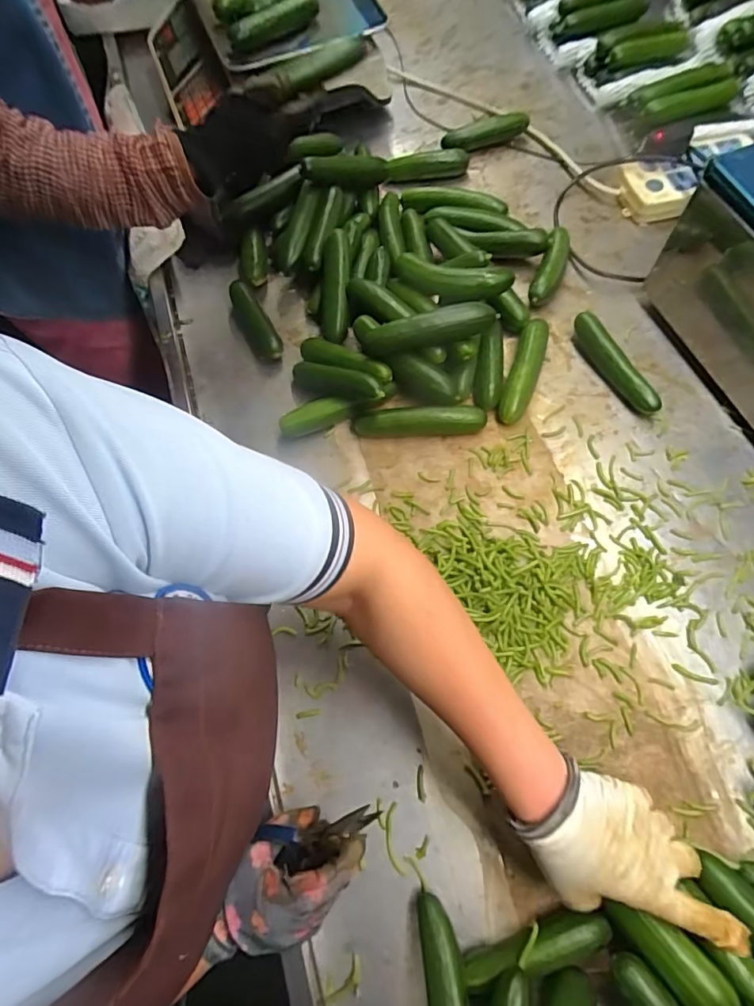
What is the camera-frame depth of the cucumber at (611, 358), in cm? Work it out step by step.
Edges: (575, 317), (653, 416)
True span parallel to the image plane ≈ 14.4 cm
Apparent span = √((653 − 575)² + (416 − 317)²) = 126 px
Focal length ≈ 500 px
Distance from the camera = focal length × true span / apparent span = 500 × 14.4 / 126 = 57.1 cm
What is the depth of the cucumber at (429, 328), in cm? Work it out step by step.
Edges: (362, 349), (495, 312)
True span parallel to the image plane ≈ 14.9 cm
Apparent span = √((495 − 362)² + (349 − 312)²) = 138 px
Distance from the camera = focal length × true span / apparent span = 500 × 14.9 / 138 = 54.0 cm
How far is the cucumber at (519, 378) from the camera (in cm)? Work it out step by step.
Edges: (540, 318), (508, 426)
True span parallel to the image plane ≈ 12.8 cm
Apparent span = √((540 − 508)² + (426 − 318)²) = 113 px
Distance from the camera = focal length × true span / apparent span = 500 × 12.8 / 113 = 56.6 cm
